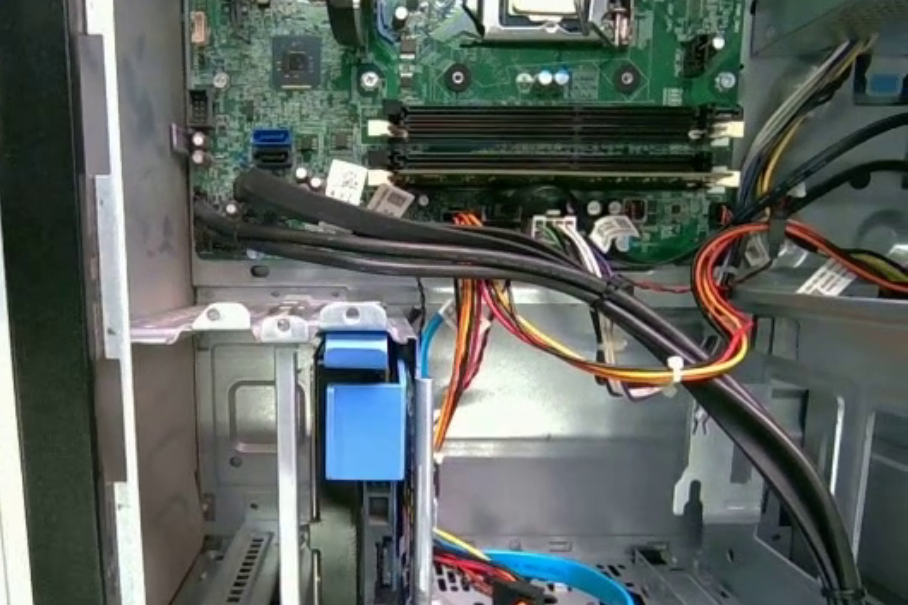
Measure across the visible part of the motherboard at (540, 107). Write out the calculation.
True size: about 24.1 cm
Edge pixels: (189, 107), (737, 107)
Size in the image = 737 - 189 = 548 px
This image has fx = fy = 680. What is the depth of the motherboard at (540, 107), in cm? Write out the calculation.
Depth = focal length * true size / size in the image = 680 * 24.1 / 548 = 29.9 cm
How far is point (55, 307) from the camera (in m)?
0.160
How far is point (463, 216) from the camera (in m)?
0.278
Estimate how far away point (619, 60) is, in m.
0.296
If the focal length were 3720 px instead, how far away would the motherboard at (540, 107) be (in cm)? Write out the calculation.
Depth = focal length * true size / size in the image = 3720 * 24.1 / 548 = 163.6 cm
